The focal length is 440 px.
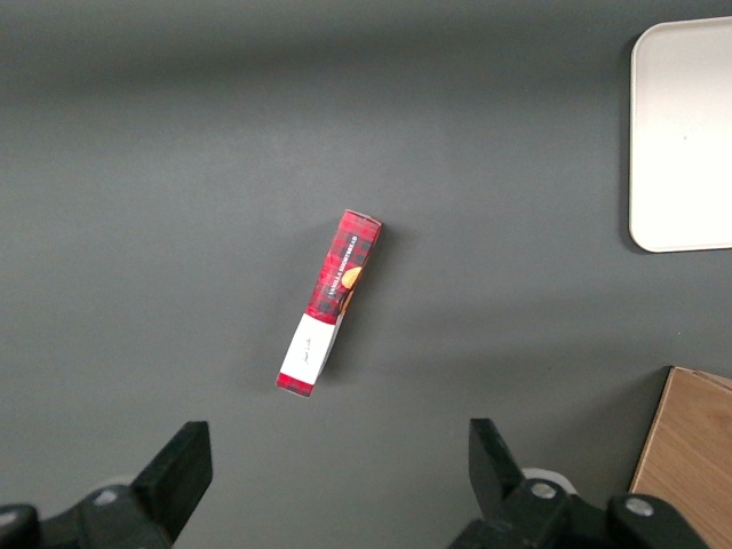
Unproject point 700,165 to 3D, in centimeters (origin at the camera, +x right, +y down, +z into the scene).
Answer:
(40.1, -14.0, 53.4)

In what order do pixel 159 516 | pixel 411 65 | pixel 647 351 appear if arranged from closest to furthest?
pixel 159 516 < pixel 411 65 < pixel 647 351

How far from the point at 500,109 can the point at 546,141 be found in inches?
2.66

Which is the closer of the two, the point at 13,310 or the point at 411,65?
the point at 411,65

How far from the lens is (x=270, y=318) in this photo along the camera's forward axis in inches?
22.41

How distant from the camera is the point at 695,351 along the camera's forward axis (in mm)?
561

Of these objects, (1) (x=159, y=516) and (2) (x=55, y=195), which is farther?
(2) (x=55, y=195)

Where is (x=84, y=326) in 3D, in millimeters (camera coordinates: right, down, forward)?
(-370, 60, 572)

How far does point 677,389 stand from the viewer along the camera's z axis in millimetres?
541

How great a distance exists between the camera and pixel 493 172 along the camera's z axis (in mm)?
537

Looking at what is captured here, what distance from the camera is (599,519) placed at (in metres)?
0.10

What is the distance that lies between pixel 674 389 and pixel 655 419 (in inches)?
1.86

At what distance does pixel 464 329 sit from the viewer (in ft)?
1.85

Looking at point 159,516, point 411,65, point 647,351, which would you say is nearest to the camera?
point 159,516

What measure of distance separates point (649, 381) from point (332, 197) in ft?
1.53

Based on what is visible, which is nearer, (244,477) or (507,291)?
(507,291)

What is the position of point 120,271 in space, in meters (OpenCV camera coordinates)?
(-0.317, -0.012, 0.563)

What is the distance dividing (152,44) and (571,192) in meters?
0.53

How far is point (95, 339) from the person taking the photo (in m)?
0.57

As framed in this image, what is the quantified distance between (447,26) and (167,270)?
45.1 centimetres

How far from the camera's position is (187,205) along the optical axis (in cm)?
55.1

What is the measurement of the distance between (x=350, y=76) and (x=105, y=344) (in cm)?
46.1

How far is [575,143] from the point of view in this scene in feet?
1.74
